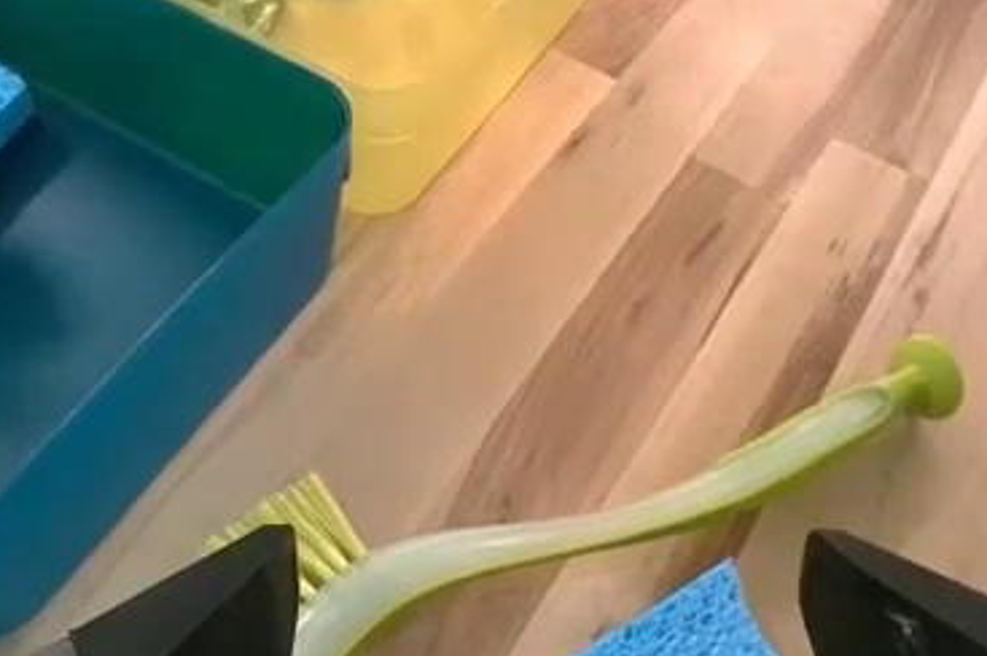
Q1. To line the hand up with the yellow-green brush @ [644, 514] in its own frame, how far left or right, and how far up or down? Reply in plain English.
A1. The sideways and vertical offset from the gripper's axis to the yellow-green brush @ [644, 514] is 3.8 centimetres to the right and 6.3 centimetres down.

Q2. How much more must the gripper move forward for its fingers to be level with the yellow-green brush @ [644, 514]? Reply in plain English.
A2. The remaining forward travel before the fingers are even with the yellow-green brush @ [644, 514] is 14.8 centimetres.

